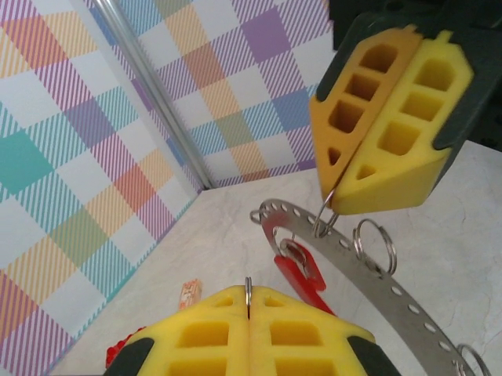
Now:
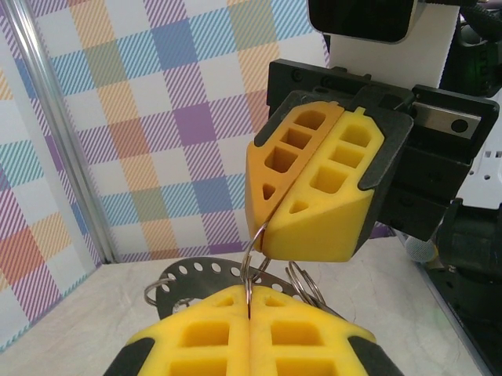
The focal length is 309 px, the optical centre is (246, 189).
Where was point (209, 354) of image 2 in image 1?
on the gripper
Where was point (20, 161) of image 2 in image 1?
[117, 107]
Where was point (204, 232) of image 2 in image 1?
[291, 150]
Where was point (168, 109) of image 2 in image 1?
[235, 25]
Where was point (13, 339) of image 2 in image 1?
[147, 253]
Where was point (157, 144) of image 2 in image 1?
[231, 67]
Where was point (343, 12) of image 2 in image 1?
moved
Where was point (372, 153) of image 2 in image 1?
moved
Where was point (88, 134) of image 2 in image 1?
[166, 70]
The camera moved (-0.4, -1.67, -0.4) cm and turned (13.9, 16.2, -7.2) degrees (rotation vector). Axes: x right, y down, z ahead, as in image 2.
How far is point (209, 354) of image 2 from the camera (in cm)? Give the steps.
In image 1: it moves with the camera, so can't triangulate
Depth: about 5.8 cm
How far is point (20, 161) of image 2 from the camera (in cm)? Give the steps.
In image 1: (117, 107)
Lens distortion: small
Without the rotation = (117, 107) rotated by (-13.9, -16.2, 7.2) degrees = (15, 154)
Shift in y = 154 - 161 = -7 px, too small to triangulate
Depth: about 66.3 cm
